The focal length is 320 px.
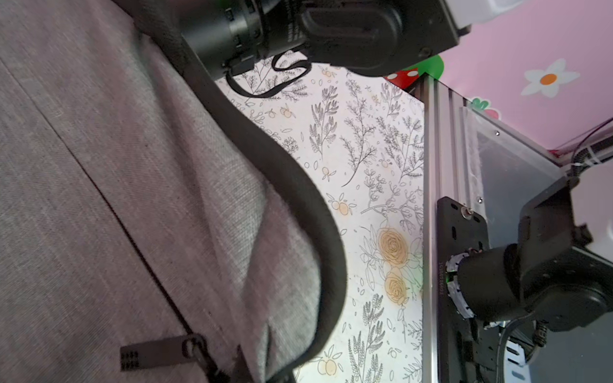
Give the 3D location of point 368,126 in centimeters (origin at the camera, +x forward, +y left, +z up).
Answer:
(39.9, -7.2, 7.5)

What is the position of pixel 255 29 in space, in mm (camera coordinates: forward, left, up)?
(161, 27, 79)

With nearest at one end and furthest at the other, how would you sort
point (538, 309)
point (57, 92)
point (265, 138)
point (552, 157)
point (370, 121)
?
1. point (265, 138)
2. point (57, 92)
3. point (538, 309)
4. point (370, 121)
5. point (552, 157)

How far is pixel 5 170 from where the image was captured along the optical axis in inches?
4.84

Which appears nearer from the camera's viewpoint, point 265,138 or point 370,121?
point 265,138

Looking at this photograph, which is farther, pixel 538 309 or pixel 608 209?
pixel 538 309

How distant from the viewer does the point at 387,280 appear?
12.87 inches

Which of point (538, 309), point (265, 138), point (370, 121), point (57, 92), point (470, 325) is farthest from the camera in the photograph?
point (370, 121)

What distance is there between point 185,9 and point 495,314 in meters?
0.35

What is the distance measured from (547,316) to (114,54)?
1.166 feet

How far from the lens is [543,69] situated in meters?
0.48

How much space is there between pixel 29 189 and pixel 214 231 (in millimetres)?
86

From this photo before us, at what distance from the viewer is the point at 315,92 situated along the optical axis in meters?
0.38

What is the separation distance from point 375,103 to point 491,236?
207mm

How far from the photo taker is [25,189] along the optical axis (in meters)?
0.12

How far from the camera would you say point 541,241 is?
27.7 centimetres

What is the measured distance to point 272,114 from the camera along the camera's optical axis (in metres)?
0.34

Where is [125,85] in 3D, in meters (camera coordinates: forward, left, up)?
(0.136, 0.083, 0.046)

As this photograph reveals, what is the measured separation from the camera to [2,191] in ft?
0.39

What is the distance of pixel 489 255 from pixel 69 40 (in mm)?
368

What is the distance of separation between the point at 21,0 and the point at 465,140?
499mm

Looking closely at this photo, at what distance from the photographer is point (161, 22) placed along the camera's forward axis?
0.13 meters

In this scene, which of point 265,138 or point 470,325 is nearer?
point 265,138
